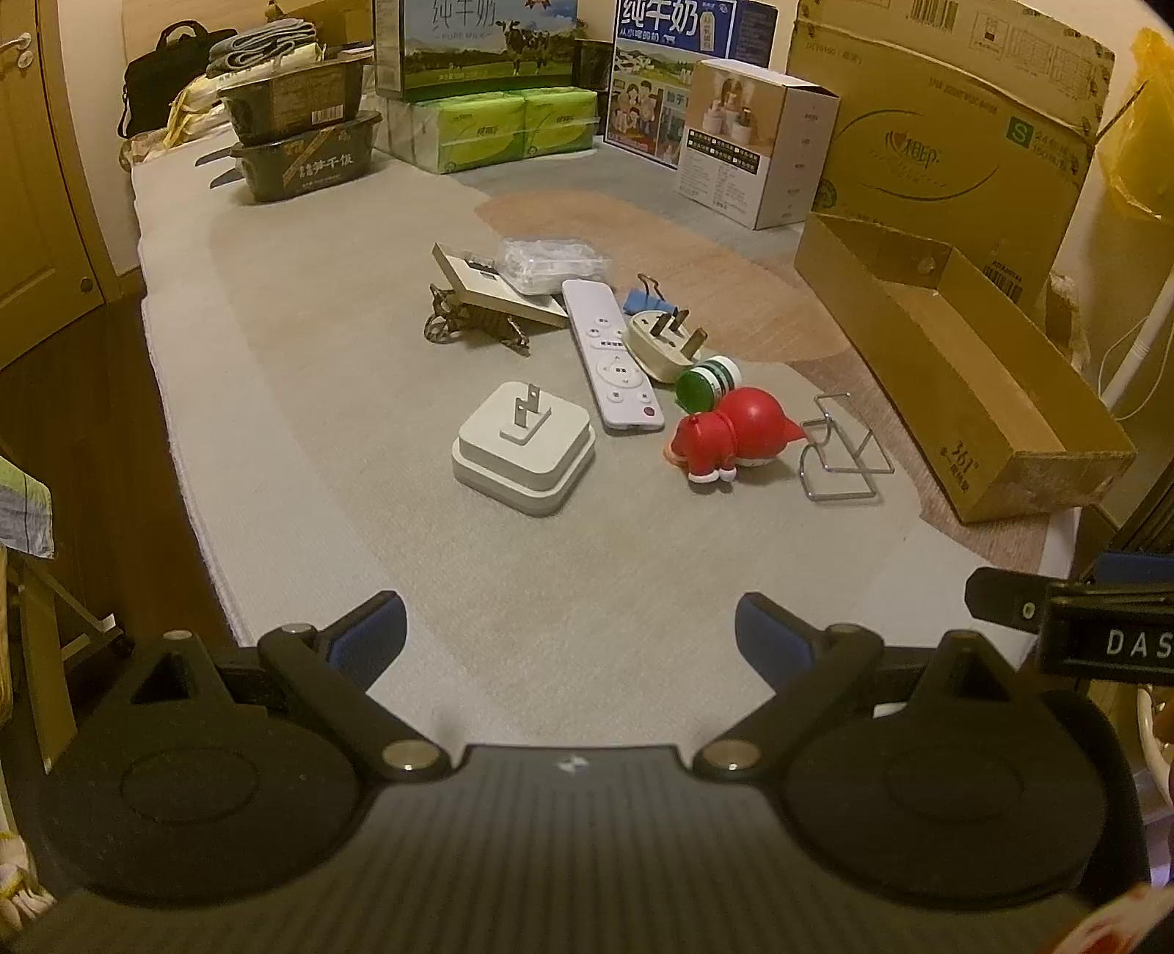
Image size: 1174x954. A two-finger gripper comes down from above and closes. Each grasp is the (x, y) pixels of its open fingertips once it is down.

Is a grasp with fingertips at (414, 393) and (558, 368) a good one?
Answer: No

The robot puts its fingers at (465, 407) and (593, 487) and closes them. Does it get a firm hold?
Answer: Yes

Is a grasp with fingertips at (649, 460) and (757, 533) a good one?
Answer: No

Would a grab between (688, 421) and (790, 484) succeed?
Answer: Yes

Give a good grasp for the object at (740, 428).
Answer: [[662, 432], [804, 464]]

